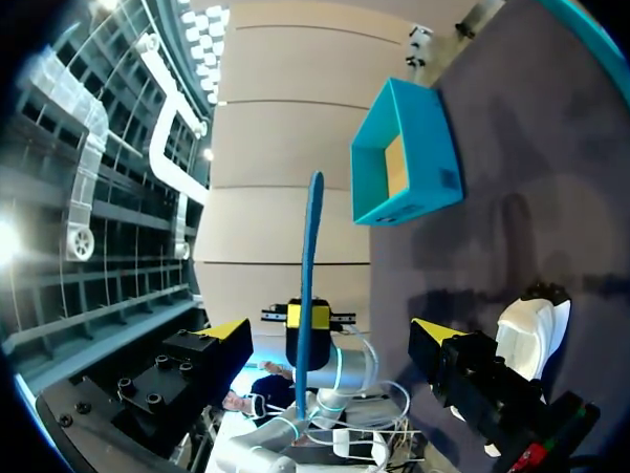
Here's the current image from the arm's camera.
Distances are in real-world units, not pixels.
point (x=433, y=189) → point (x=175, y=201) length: 645 centimeters
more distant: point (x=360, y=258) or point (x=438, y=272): point (x=360, y=258)
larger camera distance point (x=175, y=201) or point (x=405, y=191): point (x=175, y=201)
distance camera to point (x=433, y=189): 37 centimeters
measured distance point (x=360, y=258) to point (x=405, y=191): 137 centimeters
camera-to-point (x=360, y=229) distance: 182 centimeters
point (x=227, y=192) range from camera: 185 centimeters
